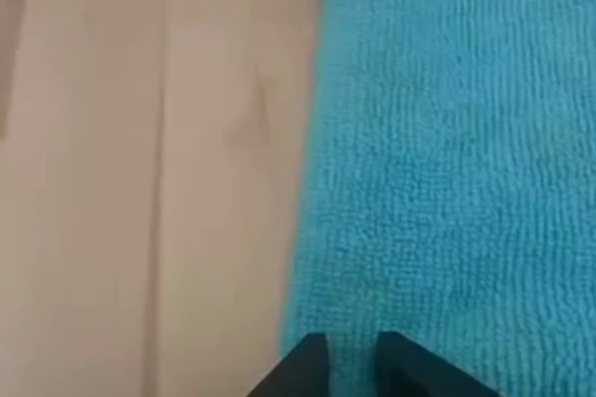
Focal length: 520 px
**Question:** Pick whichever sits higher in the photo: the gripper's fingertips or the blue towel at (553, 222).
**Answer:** The blue towel at (553, 222)

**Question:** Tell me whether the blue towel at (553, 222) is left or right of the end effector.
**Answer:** Right

